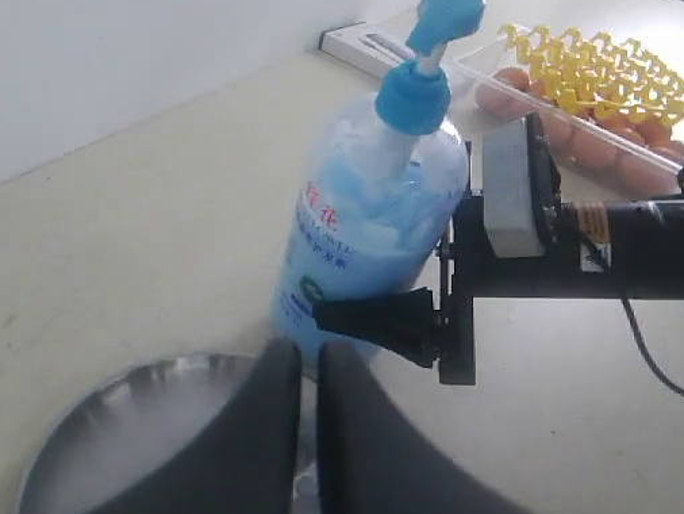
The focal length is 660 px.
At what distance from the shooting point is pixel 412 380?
17.70 inches

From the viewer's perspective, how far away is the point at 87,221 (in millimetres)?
522

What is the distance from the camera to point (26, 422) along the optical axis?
37.2cm

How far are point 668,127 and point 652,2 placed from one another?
89.2cm

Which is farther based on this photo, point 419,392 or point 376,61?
point 376,61

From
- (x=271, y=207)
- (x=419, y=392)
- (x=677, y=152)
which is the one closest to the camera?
(x=419, y=392)

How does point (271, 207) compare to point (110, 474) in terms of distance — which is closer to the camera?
point (110, 474)

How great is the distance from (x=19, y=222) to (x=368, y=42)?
54.1 cm

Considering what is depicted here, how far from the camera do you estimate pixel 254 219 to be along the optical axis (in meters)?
0.566

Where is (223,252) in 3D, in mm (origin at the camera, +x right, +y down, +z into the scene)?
(-94, -4, 524)

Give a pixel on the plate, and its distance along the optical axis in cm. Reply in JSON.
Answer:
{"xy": [120, 428], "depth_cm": 37.2}

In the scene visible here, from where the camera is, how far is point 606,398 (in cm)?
47.4

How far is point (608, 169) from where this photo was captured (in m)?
0.748

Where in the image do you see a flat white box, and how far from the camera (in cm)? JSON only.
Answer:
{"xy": [362, 42], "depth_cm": 88.2}

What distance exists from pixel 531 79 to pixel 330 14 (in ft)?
0.891

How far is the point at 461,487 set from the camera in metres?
0.072

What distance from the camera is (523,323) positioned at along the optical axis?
52.1 cm

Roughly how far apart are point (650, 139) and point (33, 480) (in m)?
0.695

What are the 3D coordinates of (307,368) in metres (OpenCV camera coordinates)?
(-0.006, 0.018, 0.108)
